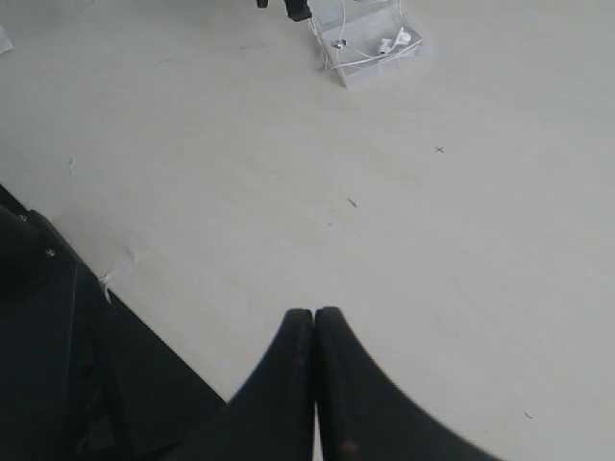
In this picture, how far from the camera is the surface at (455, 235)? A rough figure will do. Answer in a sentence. The range from the camera to the surface at (455, 235) is 437 millimeters.
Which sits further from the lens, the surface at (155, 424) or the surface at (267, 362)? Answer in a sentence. Comparing how far the surface at (267, 362) and the surface at (155, 424) are from the camera, the farther is the surface at (155, 424).
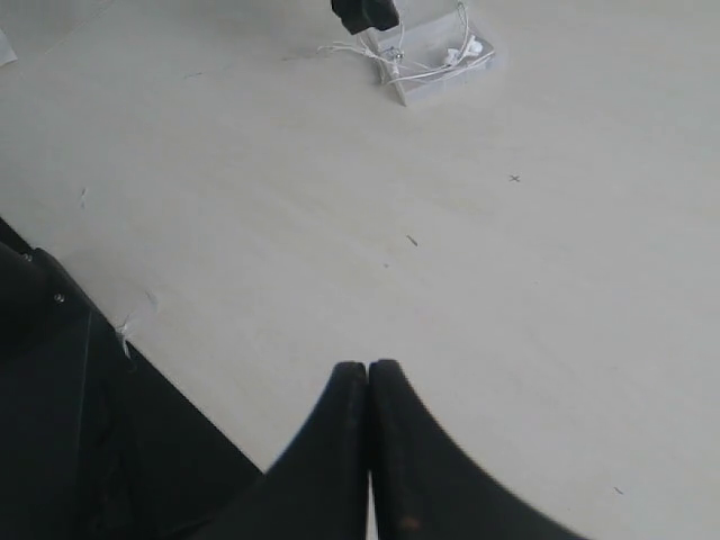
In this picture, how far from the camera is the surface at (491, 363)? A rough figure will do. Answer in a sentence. The range from the camera to the surface at (491, 363) is 409 millimeters.
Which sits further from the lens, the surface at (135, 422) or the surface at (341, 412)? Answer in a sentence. Comparing how far the surface at (341, 412) and the surface at (135, 422) are from the camera, the farther is the surface at (135, 422).
